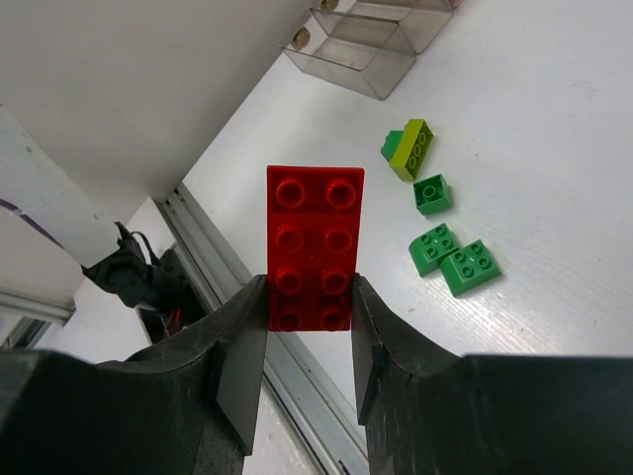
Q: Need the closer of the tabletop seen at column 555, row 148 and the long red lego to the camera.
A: the long red lego
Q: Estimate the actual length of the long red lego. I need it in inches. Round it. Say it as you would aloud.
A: two inches
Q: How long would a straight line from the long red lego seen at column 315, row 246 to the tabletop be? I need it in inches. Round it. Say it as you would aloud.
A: thirteen inches
